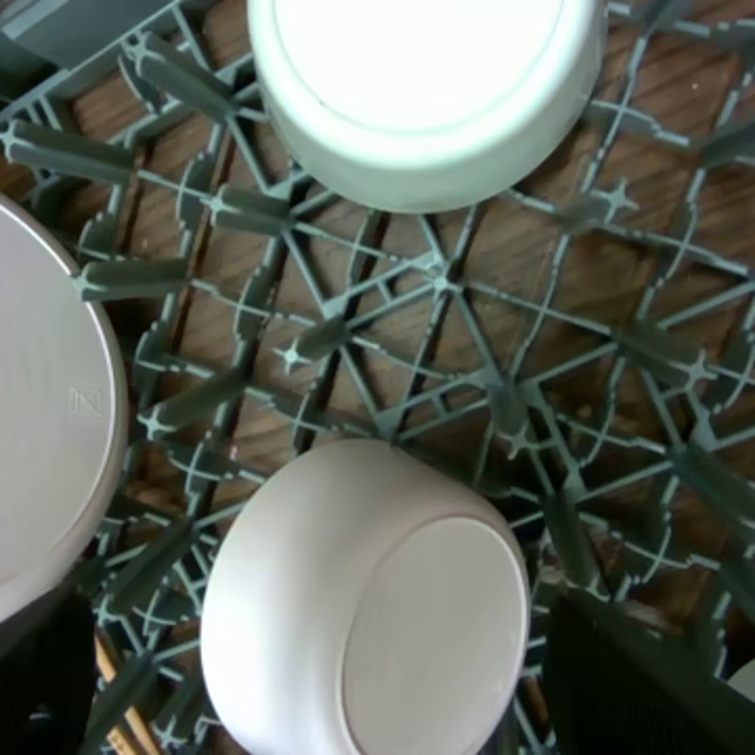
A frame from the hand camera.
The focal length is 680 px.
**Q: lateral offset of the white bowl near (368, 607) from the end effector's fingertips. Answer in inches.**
0.6 right

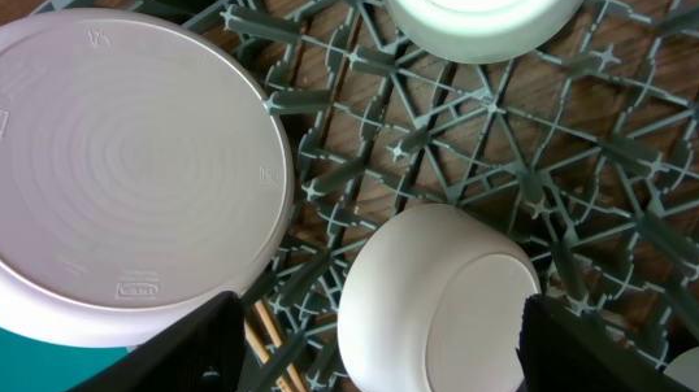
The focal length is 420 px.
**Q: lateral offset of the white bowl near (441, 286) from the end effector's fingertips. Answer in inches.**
1.1 right

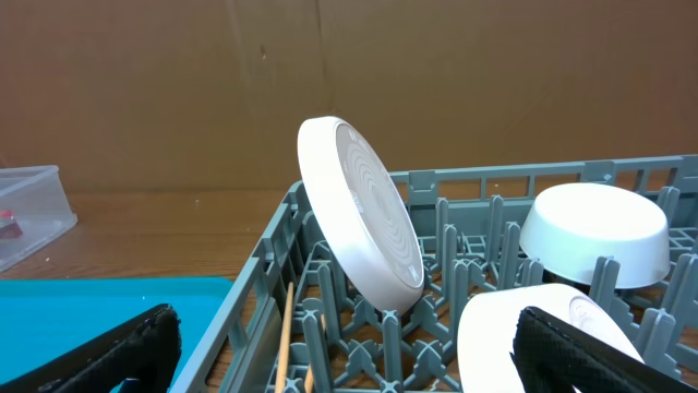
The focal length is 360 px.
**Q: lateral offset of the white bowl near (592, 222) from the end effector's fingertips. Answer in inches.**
8.0 right

